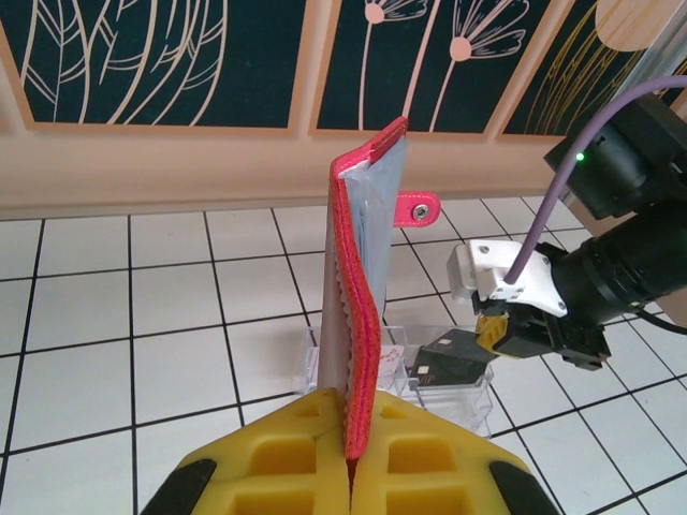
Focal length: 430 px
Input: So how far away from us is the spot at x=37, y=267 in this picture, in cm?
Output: The camera is 49 centimeters from the spot at x=37, y=267.
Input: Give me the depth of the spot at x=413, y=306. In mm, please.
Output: 583 millimeters, roughly.
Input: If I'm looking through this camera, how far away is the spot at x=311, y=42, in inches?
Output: Looks like 21 inches.
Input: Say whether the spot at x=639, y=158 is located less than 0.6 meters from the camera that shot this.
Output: Yes.
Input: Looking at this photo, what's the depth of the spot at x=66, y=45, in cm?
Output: Roughly 45 centimeters from the viewpoint.
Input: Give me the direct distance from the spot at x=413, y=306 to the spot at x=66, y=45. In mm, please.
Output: 509 millimeters or so.
